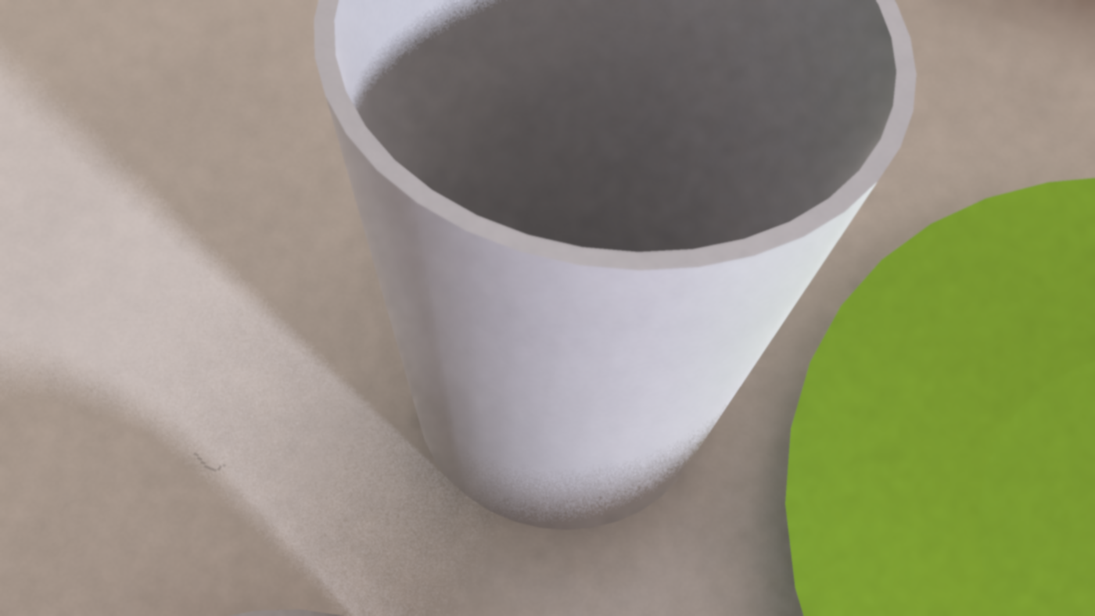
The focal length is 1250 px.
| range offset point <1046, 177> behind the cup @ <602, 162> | 64 millimetres |
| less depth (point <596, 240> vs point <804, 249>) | point <804, 249> |
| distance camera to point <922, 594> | 246 millimetres |
